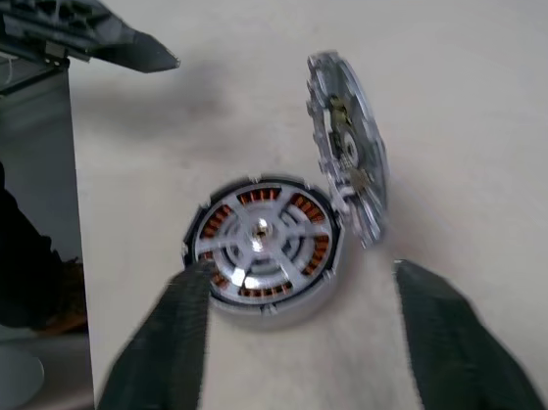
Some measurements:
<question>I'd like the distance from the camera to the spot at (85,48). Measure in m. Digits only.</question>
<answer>0.233</answer>
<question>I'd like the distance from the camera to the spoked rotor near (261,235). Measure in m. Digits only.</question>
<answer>0.201</answer>
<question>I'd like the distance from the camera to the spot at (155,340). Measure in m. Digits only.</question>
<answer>0.072</answer>
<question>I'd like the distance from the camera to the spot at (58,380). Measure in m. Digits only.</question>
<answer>0.353</answer>
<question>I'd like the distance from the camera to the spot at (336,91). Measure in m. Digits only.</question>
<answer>0.160</answer>
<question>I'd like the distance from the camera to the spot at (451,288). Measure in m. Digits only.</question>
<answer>0.089</answer>
